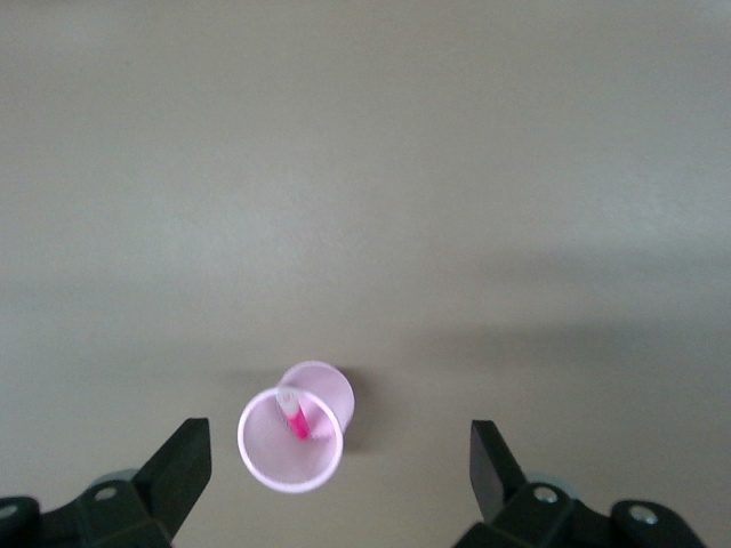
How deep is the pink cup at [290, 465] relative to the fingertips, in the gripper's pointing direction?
The pink cup at [290, 465] is 23.1 centimeters ahead.
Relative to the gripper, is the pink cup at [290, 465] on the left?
yes
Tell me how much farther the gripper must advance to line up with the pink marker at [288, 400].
19.3 centimeters.
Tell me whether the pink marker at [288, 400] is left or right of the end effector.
Looks like left.
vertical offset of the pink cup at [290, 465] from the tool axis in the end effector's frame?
It's 13.0 centimeters down.
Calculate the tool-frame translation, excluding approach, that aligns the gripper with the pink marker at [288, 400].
Shift 5.6 centimeters left and 5.4 centimeters down.
